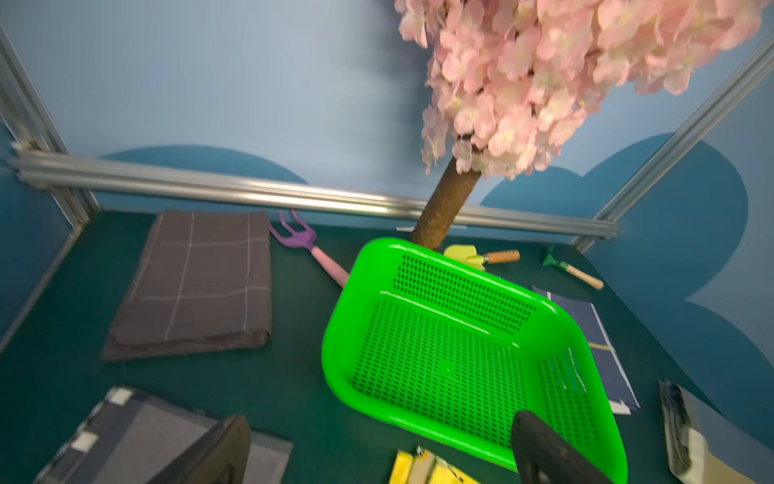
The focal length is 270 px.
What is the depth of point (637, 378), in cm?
50.4
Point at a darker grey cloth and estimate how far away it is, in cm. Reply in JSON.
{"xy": [197, 301], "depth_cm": 35.5}
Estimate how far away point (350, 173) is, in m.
0.507
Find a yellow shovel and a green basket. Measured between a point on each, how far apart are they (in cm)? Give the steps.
Yellow shovel: pixel (469, 251), depth ≈ 58.2 cm
Green basket: pixel (450, 350), depth ≈ 43.1 cm
Offset in the image plane ≈ 16.5 cm
Depth offset = 58.2 − 43.1 = 15.1 cm
Total distance = √(offset in the image plane² + depth offset²) = √(16.5² + 15.1²) = 22.4 cm
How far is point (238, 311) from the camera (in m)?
0.359
